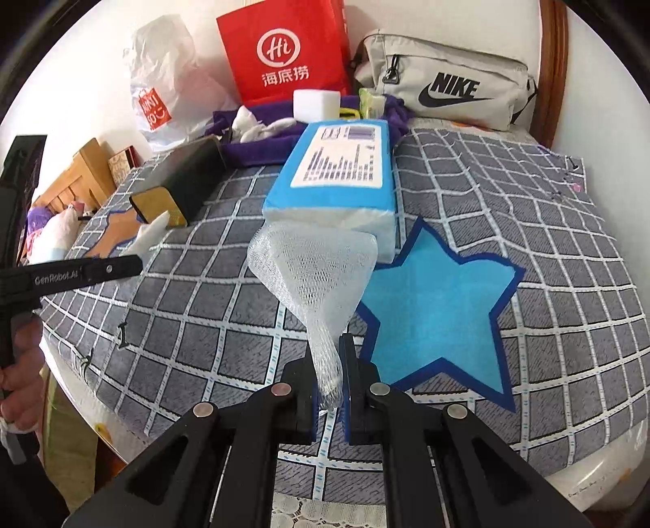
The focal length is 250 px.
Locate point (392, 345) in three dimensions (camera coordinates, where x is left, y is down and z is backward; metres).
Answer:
(-0.038, 0.043, -0.147)

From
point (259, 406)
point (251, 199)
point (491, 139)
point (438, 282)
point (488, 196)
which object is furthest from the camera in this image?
point (491, 139)

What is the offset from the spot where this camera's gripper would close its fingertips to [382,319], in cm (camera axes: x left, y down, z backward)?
(-3.3, -0.9, -3.0)

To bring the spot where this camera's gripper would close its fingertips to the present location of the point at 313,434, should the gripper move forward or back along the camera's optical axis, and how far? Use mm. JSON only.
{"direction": "back", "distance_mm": 66}

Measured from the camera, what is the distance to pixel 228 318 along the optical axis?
17.4cm

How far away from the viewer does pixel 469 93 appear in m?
0.30

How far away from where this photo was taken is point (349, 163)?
176 mm

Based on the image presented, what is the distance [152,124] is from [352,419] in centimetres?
62.3

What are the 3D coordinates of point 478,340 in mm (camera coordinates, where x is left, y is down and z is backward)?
(-95, 41, -138)

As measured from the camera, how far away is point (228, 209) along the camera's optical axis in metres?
0.26

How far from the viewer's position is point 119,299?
20.1 cm

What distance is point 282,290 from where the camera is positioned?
0.12 metres

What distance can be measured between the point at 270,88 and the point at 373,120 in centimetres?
31.4

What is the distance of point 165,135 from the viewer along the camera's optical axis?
1.333ft

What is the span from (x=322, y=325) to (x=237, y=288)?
0.354 ft

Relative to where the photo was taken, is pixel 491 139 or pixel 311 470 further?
pixel 491 139

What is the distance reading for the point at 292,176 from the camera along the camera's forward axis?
0.571ft

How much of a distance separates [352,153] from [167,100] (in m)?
0.45

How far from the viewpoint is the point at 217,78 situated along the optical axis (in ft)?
1.28

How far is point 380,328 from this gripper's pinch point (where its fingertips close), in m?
0.04

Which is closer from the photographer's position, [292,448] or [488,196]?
[292,448]

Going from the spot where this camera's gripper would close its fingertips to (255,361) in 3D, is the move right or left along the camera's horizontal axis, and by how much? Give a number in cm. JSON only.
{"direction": "left", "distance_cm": 5.1}

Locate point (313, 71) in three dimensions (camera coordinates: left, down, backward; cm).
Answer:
(3.1, -38.3, -35.1)

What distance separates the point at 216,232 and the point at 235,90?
0.43 m

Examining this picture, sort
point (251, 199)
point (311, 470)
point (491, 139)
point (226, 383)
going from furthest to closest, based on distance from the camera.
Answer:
point (491, 139) → point (251, 199) → point (226, 383) → point (311, 470)

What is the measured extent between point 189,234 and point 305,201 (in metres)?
0.16
